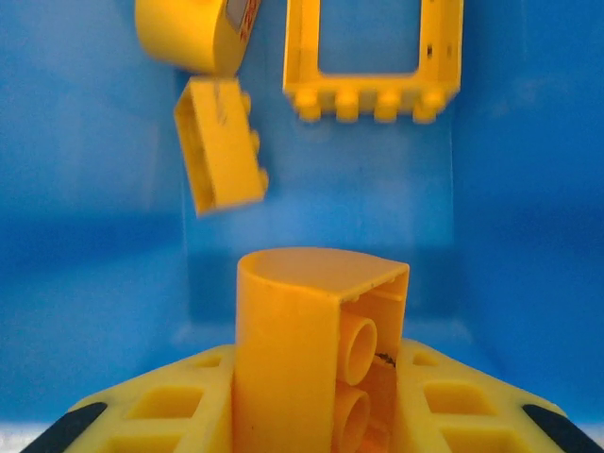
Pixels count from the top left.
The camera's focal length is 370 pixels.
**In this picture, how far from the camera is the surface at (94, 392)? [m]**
Looks like 0.109 m.

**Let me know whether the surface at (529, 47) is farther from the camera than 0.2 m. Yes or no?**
No.

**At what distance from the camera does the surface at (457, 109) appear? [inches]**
Approximately 6.2 in.

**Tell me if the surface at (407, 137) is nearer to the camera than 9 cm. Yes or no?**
No.

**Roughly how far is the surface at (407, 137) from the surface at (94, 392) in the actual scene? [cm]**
Just about 15.0 cm.

